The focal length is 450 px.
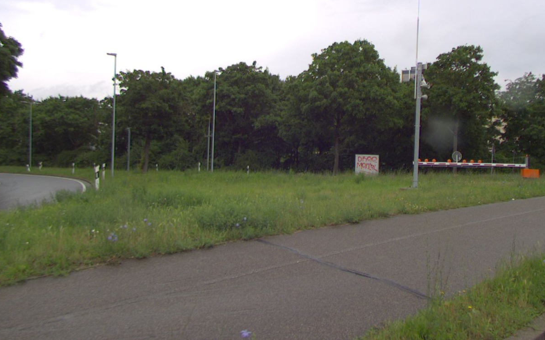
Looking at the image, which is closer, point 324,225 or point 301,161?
point 324,225

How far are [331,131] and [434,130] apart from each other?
10744 millimetres

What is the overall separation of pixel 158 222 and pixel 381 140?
146 feet

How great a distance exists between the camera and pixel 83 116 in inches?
2802

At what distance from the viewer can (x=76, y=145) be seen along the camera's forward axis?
78135 mm

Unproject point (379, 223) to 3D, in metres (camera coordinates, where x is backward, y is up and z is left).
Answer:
(-8.52, -0.97, -2.02)

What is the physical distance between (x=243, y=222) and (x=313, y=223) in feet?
4.59

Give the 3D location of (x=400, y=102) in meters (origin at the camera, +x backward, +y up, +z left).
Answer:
(-40.35, 5.83, -11.48)

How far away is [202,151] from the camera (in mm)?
53309

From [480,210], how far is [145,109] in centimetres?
2817

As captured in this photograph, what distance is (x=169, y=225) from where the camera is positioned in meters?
7.21

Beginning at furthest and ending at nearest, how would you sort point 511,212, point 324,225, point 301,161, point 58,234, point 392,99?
point 301,161 → point 392,99 → point 511,212 → point 324,225 → point 58,234

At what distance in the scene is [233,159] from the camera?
168ft

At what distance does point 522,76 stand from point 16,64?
5482 centimetres

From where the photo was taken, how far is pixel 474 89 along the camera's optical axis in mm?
40961

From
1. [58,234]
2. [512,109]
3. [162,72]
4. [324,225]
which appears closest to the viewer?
[58,234]

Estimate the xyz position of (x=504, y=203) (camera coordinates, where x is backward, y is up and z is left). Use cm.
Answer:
(-1290, -90, -660)

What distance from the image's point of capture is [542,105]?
4525 cm

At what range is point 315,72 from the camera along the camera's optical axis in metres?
45.2

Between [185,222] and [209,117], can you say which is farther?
[209,117]

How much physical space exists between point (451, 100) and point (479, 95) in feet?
7.78

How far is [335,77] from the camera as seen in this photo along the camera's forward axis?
1581 inches
